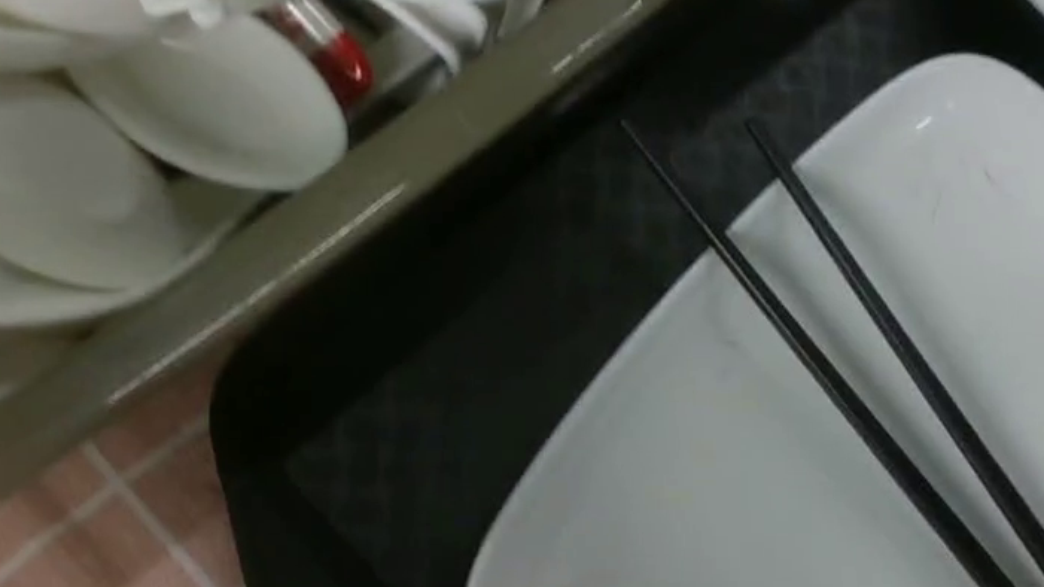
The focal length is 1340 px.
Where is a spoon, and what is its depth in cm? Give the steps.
Position in the image: (216, 96)
Edge pixels: (164, 158), (276, 33)
Span in pixels = √((276 − 164)² + (158 − 33)²) = 168 px
Actual span ≈ 3.7 cm
Distance = focal length × actual span ÷ span in pixels = 1340 × 3.7 ÷ 168 = 29.5 cm
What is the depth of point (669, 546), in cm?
33.6
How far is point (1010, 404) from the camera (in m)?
0.371
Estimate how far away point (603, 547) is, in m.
0.331
